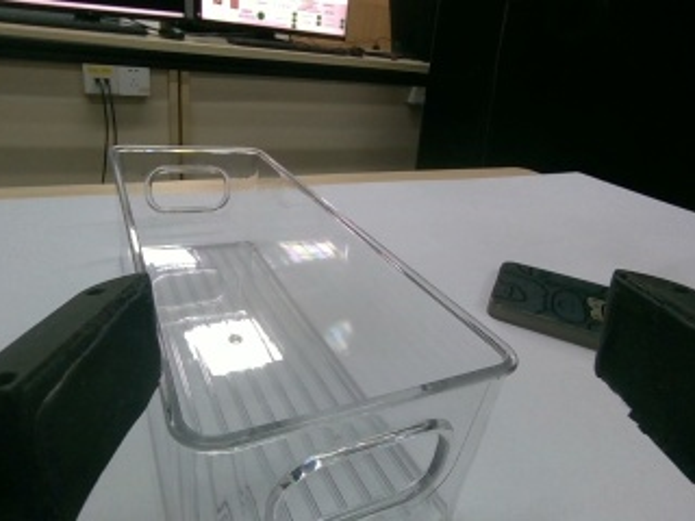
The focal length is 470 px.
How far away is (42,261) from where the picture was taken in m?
0.302

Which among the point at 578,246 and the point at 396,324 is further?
the point at 578,246

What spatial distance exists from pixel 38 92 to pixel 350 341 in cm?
136.8

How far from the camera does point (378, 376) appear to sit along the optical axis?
213 mm

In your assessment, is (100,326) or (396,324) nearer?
(100,326)

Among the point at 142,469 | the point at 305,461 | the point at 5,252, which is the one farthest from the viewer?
the point at 5,252

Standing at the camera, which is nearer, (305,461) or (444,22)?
(305,461)

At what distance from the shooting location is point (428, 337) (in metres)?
0.175

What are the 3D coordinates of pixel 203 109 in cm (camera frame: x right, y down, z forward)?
(-46.6, -48.6, 149.8)

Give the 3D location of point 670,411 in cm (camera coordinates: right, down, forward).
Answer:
(5.1, 2.4, 7.6)

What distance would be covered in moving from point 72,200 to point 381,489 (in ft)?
1.199

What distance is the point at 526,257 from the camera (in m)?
0.407

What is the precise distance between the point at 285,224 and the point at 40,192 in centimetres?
32.3

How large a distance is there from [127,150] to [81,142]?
1233 millimetres

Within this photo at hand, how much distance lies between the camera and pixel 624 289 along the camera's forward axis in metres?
0.086

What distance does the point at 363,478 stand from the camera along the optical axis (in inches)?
7.01

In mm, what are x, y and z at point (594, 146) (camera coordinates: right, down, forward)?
(737, -342, 1431)

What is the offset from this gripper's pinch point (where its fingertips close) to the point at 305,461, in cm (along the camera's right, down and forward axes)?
(-1.6, 4.0, -0.2)

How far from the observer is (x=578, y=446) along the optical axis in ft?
0.705

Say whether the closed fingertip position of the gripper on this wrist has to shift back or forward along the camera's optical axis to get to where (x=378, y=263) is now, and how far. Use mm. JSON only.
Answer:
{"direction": "forward", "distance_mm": 86}

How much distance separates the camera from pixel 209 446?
9.6 cm

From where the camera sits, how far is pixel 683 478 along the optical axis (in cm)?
20.6

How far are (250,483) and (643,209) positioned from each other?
0.629m

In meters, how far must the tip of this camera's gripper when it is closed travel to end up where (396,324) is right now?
0.084

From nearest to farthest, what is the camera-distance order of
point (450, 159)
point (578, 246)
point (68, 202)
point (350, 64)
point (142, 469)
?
point (142, 469) < point (68, 202) < point (578, 246) < point (350, 64) < point (450, 159)

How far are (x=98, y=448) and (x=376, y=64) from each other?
1.445 metres

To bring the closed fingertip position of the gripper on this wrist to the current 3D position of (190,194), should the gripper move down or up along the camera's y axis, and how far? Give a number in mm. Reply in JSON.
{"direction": "up", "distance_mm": 54}
